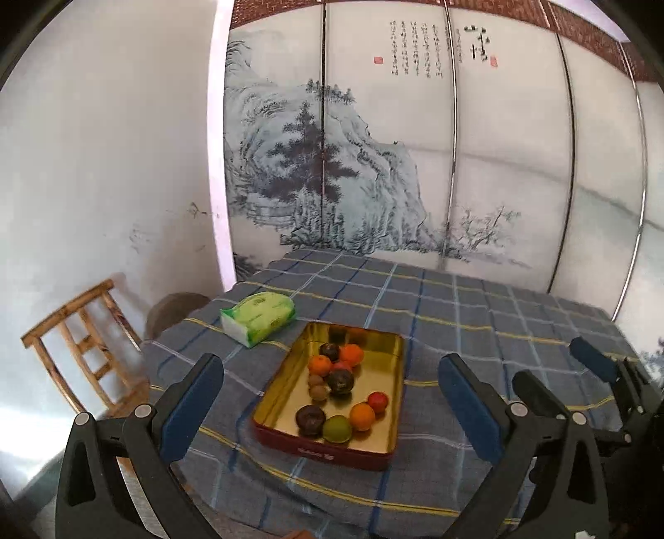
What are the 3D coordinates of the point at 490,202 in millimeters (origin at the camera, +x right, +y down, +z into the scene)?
(588, -289, 773)

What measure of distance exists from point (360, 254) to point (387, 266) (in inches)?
8.31

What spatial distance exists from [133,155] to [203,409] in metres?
1.051

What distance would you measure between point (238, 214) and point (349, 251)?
554mm

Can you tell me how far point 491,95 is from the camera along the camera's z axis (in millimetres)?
601

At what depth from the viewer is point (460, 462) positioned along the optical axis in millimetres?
237

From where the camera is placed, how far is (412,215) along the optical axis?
2.983 ft

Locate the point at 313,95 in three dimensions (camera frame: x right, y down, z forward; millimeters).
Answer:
(-66, -721, 798)

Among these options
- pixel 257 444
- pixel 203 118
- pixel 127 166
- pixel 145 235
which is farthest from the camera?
pixel 203 118

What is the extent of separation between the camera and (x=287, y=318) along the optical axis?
20.30 inches

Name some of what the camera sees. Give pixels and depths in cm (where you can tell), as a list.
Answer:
- chair (83, 353)
- table (457, 315): 57.2 cm
- tissue pack (257, 317): 46.5 cm
- checked desk (477, 315): 57.0 cm
- tin tray (396, 375)
- painted screen (374, 166): 87.0 cm

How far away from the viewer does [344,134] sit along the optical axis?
844 mm

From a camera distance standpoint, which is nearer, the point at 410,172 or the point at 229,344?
the point at 229,344

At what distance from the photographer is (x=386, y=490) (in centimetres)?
21.7

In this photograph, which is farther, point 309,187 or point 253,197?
point 253,197

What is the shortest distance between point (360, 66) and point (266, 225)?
798 millimetres

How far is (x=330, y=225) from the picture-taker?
1022mm

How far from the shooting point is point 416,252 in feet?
3.146
